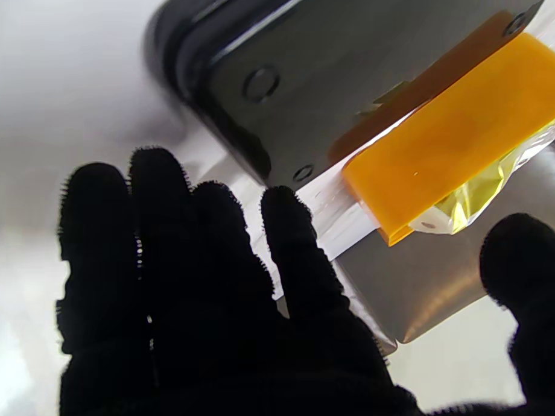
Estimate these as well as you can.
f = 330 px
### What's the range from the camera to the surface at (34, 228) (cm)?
The estimated depth of the surface at (34, 228) from the camera is 12.3 centimetres.

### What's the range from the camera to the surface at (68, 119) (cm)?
The estimated depth of the surface at (68, 119) from the camera is 9.5 centimetres.

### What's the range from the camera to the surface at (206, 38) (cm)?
The estimated depth of the surface at (206, 38) from the camera is 8.6 centimetres.

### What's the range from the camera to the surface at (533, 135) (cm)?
The estimated depth of the surface at (533, 135) from the camera is 20.5 centimetres.

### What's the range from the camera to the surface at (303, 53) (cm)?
The estimated depth of the surface at (303, 53) from the camera is 10.3 centimetres.

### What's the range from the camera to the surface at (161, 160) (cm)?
The estimated depth of the surface at (161, 160) from the camera is 10.4 centimetres.

